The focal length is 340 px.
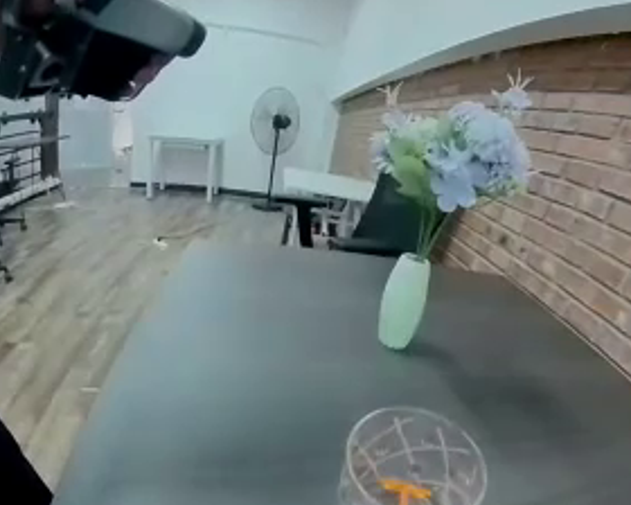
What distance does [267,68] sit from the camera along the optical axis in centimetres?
406.3

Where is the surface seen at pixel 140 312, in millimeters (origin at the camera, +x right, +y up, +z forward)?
(-994, -291, 1918)

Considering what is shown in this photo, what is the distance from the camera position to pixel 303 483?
9.09 inches

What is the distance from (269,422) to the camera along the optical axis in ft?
0.96

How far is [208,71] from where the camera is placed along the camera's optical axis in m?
4.08

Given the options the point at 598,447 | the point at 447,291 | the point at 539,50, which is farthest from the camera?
the point at 539,50

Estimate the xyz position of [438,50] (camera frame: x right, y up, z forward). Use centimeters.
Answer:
(43.5, 83.0, 128.8)

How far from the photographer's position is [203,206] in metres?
4.27

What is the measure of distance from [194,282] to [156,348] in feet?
0.59

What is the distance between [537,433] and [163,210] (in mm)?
4167

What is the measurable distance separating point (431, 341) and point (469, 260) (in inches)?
27.36

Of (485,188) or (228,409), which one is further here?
(228,409)

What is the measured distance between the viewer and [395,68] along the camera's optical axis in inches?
71.56

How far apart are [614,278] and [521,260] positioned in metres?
0.30

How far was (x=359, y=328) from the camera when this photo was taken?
0.47 metres

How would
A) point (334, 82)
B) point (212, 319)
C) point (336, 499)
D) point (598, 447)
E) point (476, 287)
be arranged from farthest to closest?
point (334, 82)
point (476, 287)
point (212, 319)
point (598, 447)
point (336, 499)

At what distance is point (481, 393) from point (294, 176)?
1.68m

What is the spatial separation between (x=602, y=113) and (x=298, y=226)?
118.2 cm

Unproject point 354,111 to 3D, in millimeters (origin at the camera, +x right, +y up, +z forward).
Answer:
(329, 1349, 3319)

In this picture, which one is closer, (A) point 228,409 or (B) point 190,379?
(A) point 228,409

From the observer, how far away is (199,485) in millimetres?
223

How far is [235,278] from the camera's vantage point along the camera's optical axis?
23.02 inches

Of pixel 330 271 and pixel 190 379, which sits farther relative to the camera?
pixel 330 271
